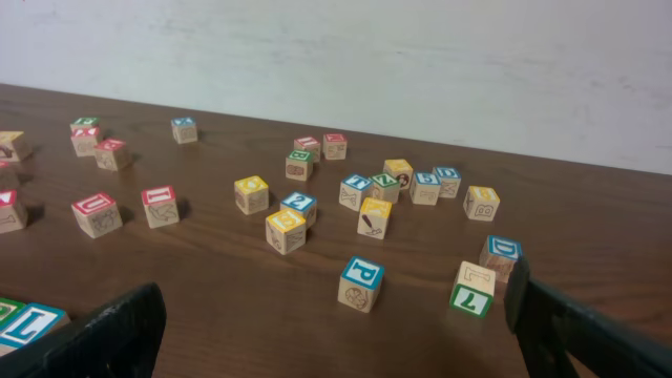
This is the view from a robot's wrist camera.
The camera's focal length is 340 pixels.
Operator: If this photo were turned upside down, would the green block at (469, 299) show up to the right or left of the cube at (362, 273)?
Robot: left
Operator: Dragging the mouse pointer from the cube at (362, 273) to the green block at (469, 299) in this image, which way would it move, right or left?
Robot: right
